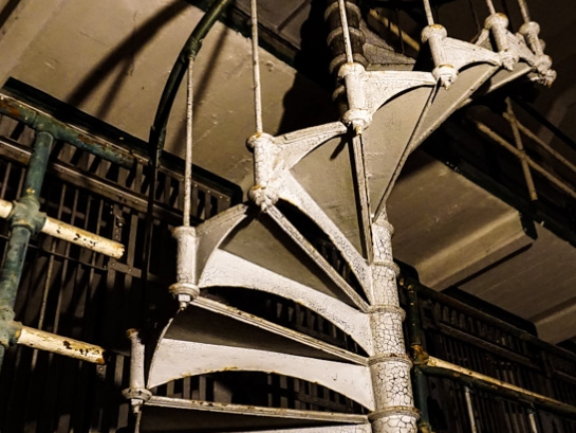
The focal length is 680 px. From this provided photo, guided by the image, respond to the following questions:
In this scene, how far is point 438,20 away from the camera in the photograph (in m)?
7.02

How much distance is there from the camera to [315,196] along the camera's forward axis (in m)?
2.76

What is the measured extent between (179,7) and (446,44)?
1595 mm

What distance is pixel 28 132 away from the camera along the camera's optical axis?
426 centimetres

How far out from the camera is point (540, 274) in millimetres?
5800

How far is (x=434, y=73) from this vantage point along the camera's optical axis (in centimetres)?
284

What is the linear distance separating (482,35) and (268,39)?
1361mm

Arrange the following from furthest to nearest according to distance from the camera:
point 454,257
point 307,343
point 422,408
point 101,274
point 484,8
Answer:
1. point 484,8
2. point 454,257
3. point 101,274
4. point 422,408
5. point 307,343

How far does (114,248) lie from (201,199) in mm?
2176

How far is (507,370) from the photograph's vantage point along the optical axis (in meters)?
5.78

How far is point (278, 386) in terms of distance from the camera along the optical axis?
3.83 m

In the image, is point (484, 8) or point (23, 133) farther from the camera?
point (484, 8)

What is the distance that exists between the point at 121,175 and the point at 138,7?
1036mm

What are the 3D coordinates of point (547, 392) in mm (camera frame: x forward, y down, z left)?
(6127, 1668, -2461)

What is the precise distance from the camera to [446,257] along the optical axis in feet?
18.2

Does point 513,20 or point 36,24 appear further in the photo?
point 513,20

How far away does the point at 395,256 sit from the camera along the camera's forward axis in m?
5.50

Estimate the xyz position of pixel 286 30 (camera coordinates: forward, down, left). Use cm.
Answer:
(440, -120, 0)

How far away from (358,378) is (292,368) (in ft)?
0.89

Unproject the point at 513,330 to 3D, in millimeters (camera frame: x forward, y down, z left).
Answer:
(4092, 719, -1413)

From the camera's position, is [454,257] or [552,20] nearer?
[454,257]

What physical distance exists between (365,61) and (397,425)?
163 centimetres

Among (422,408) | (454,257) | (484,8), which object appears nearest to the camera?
(422,408)
